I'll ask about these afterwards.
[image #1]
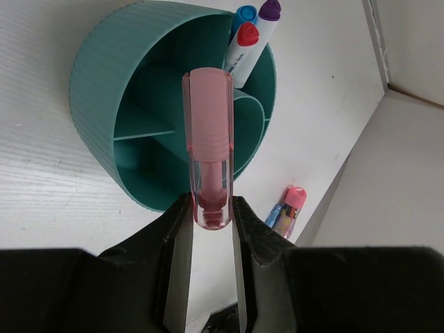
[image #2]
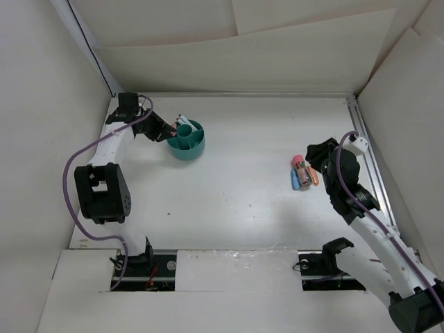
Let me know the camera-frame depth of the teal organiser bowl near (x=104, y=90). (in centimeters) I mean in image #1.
approx. 14.8 cm

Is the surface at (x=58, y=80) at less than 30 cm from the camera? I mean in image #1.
yes

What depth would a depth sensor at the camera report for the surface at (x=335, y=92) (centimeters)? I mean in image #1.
approx. 53.9 cm

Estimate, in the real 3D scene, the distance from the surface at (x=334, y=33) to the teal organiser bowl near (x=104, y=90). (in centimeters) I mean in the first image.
approx. 41.5 cm

